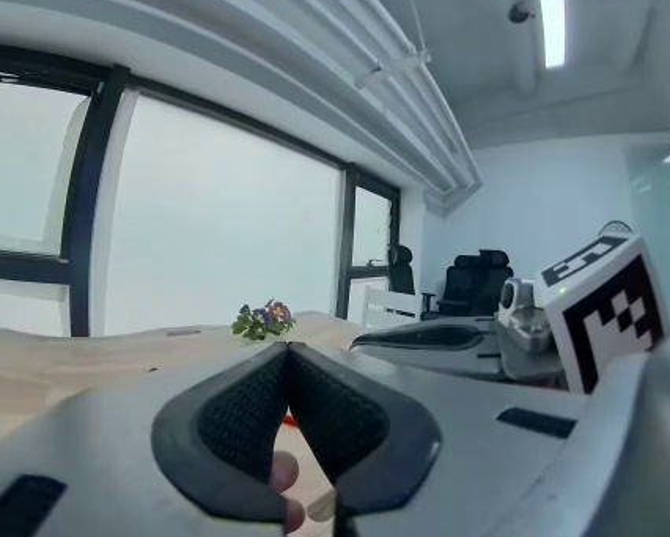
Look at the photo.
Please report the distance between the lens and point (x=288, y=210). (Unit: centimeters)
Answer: 143.7 cm or so.
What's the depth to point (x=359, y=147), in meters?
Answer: I'd say 1.466 m.
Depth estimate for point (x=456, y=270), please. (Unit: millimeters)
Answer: Approximately 2701 mm.
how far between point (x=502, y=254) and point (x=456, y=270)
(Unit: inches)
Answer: 24.0 in
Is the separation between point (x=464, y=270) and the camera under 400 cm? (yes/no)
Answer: Yes
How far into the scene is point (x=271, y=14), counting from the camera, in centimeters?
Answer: Looks like 58.1 cm.
